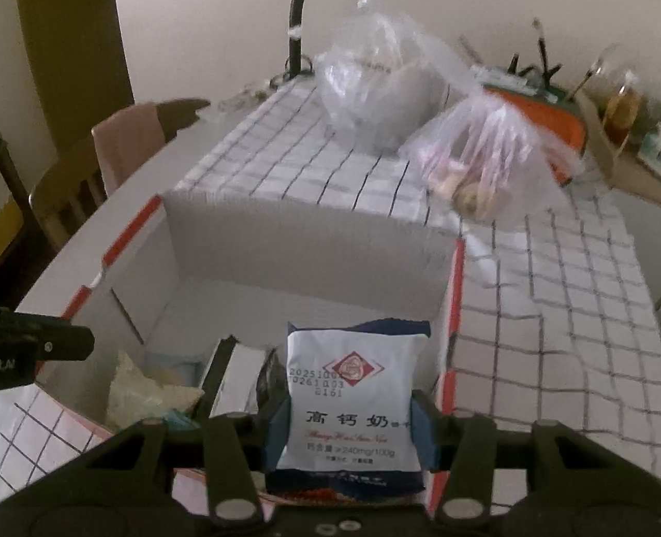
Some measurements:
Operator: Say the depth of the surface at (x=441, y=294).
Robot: It's roughly 332 mm from the lens.
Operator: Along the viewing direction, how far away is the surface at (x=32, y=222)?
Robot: Maybe 1557 mm.
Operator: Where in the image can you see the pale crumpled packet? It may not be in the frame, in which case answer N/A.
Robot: (x=141, y=390)
